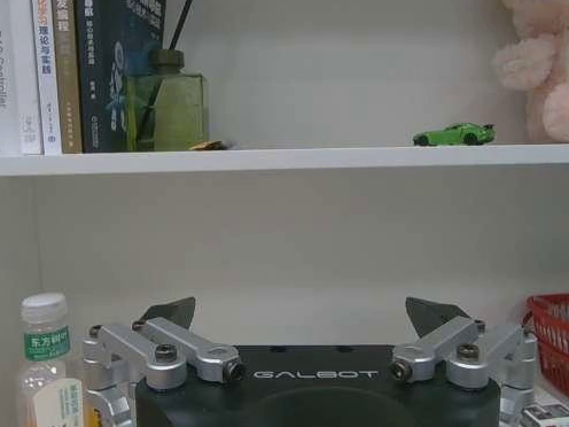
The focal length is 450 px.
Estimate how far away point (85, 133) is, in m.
0.454
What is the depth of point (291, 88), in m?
0.648
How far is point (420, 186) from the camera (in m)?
0.676
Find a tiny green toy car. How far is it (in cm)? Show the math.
Location: (458, 133)
Endpoints: (415, 135), (494, 133)
Size in pixels = √((494 - 415)² + (135 - 133)²) = 79 px
True size ≈ 7.9 cm
Distance from the camera = focal length · true size / size in pixels = 450 · 7.9 / 79 = 45.0 cm
